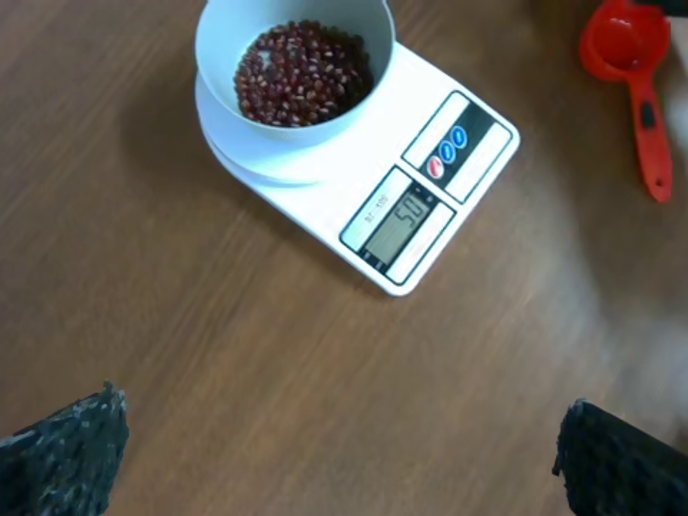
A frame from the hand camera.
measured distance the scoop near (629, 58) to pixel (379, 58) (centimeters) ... 20.6
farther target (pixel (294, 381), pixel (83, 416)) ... pixel (294, 381)
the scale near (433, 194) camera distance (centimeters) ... 32.7
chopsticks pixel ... not in the image
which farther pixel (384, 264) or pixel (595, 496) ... pixel (384, 264)
